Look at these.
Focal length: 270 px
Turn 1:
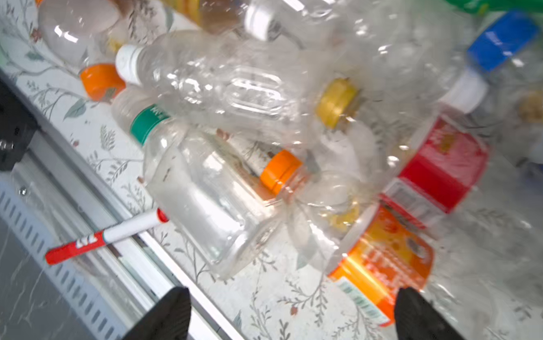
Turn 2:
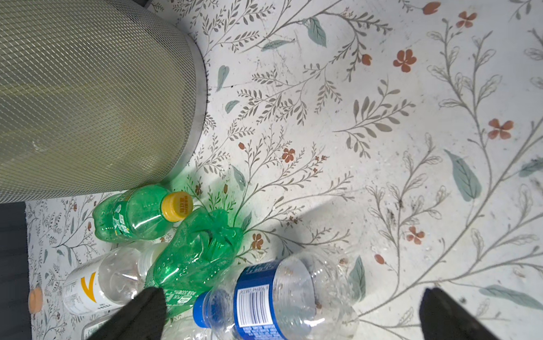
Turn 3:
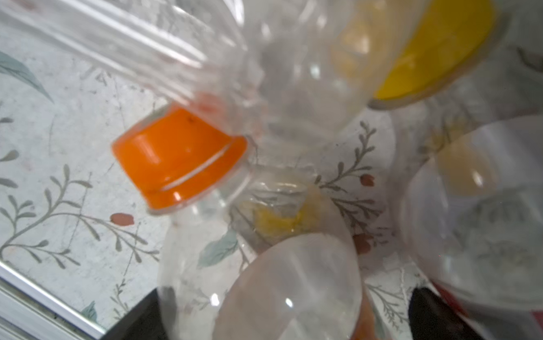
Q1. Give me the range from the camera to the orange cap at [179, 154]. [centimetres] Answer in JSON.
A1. {"estimate_cm": 7}

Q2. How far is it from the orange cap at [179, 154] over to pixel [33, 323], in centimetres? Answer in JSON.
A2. {"estimate_cm": 18}

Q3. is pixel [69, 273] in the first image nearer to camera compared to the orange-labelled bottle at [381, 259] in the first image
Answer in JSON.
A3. {"estimate": false}

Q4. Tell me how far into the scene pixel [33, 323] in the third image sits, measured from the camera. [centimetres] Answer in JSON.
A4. {"estimate_cm": 18}

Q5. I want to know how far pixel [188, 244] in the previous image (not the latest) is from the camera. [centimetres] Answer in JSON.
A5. {"estimate_cm": 26}

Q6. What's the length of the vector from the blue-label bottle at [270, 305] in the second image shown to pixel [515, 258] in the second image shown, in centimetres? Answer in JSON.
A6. {"estimate_cm": 16}

